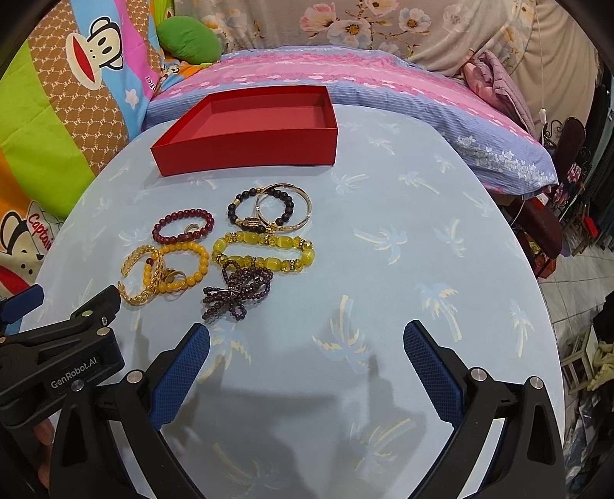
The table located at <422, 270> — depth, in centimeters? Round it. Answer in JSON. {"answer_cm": 19}
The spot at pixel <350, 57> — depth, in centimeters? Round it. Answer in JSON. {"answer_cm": 79}
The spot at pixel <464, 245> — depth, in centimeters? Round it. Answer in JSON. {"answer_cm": 21}
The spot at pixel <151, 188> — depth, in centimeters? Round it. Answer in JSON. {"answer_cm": 27}
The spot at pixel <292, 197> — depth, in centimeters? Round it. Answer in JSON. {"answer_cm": 25}
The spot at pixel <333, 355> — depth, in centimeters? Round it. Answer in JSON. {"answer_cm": 15}
